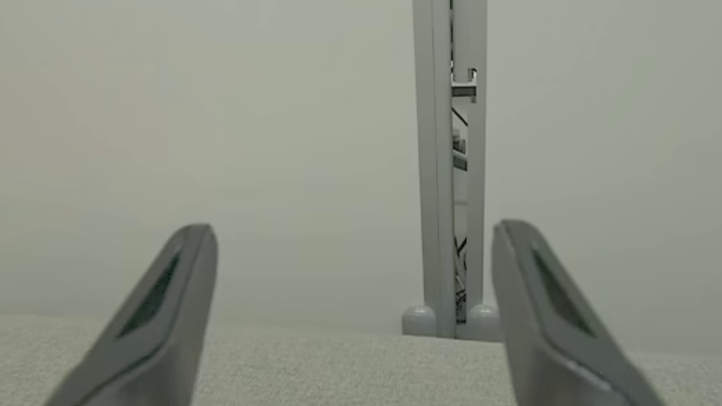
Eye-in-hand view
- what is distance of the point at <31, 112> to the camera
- 72.6 cm
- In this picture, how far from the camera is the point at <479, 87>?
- 64.7 cm
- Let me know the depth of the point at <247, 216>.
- 73.4 cm
